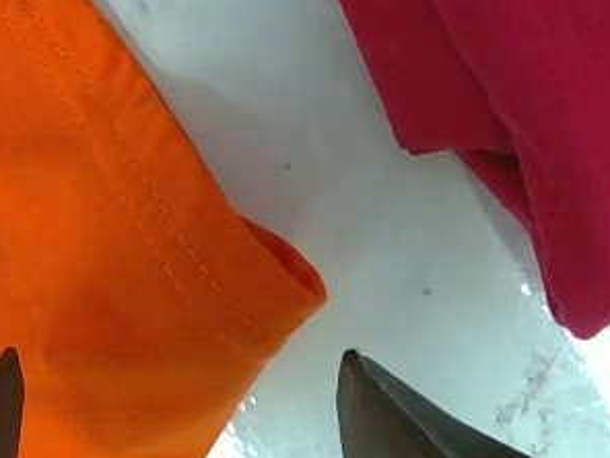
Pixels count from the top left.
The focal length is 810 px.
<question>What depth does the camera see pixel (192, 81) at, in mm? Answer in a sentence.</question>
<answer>That's 170 mm.</answer>
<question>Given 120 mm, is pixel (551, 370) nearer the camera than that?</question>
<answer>No.</answer>
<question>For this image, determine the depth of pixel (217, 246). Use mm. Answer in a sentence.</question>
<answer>I'd estimate 163 mm.</answer>
